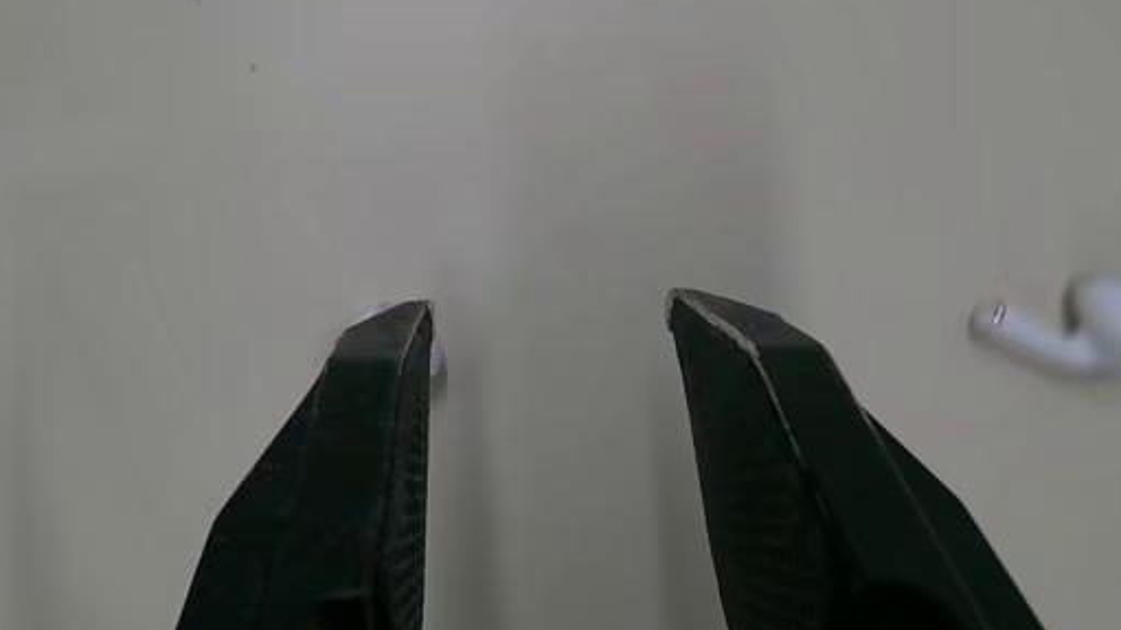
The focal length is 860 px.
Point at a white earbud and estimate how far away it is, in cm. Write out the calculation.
Position in the image: (1119, 334)
Endpoints: (1071, 284), (1071, 374)
Size in pixels = 374 - 284 = 90 px
Physical size: about 1.5 cm
Distance from the camera = focal length * physical size / size in pixels = 860 * 1.5 / 90 = 14.3 cm
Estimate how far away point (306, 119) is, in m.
0.136
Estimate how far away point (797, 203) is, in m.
0.141
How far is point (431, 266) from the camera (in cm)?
13.4
